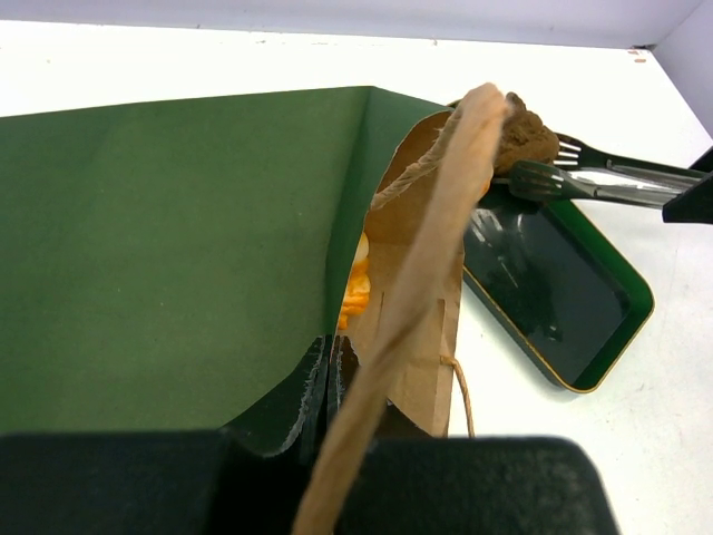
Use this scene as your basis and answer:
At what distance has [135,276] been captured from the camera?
23.1 centimetres

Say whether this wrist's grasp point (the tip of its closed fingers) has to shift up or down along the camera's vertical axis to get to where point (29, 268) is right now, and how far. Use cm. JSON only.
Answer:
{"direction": "up", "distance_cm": 2.6}

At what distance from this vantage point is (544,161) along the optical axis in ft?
1.481

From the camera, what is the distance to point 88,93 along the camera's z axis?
387 millimetres

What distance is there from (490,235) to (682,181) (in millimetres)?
176

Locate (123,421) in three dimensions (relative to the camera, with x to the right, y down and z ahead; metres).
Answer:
(-0.124, 0.078, 0.222)

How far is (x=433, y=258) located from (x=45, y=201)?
0.249 meters

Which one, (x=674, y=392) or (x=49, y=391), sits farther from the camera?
(x=674, y=392)

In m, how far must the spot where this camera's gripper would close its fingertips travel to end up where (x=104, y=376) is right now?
0.153

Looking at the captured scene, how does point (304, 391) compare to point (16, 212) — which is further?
point (16, 212)

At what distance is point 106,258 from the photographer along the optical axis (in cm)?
23.3

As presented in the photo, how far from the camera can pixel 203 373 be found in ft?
0.730

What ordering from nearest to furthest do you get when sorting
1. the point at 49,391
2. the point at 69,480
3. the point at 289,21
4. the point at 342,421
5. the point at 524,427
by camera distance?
the point at 69,480 < the point at 342,421 < the point at 49,391 < the point at 524,427 < the point at 289,21

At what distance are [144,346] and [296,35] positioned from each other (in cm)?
41.7

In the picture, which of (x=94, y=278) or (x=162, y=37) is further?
(x=162, y=37)

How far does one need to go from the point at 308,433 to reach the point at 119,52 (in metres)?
0.475

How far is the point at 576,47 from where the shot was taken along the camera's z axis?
68.1 centimetres

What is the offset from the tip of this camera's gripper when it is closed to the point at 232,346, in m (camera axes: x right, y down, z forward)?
(-0.059, 0.014, 0.075)

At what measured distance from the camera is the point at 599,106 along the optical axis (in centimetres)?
62.5

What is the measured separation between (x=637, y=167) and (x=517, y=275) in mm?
151

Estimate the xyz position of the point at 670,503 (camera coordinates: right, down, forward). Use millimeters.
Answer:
(277, 210, 389)

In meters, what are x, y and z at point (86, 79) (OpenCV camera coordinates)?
(-0.253, -0.175, 0.392)

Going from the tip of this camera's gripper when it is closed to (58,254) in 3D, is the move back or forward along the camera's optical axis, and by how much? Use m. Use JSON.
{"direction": "forward", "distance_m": 0.087}

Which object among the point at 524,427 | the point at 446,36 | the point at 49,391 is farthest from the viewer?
the point at 446,36

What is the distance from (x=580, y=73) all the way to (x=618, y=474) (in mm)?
557

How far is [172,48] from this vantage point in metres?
0.438

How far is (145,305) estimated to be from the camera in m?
0.229
